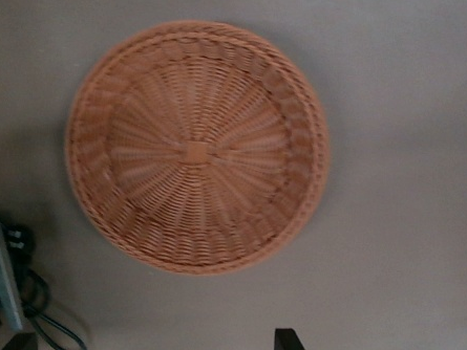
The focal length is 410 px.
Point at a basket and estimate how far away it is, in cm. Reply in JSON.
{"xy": [196, 147], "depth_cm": 48.9}
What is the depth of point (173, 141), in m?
0.487
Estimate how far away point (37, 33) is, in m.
0.463
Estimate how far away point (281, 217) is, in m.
0.491
